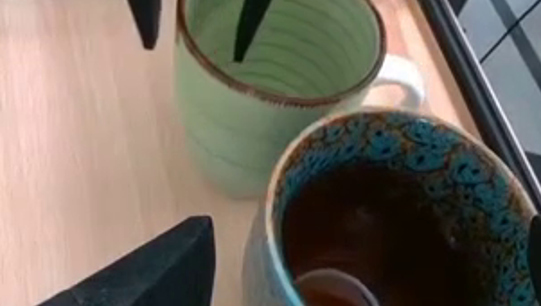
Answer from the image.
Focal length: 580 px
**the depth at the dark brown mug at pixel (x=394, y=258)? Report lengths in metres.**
roughly 0.262 m

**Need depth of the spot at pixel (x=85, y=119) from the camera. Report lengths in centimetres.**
roughly 32.2 cm

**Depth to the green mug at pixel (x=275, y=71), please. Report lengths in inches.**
roughly 11.7 in

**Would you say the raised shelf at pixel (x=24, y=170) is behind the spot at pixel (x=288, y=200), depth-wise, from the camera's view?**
yes

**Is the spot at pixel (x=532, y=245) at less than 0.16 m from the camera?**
yes

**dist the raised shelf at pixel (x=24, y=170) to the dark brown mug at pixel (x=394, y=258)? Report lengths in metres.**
roughly 0.184 m

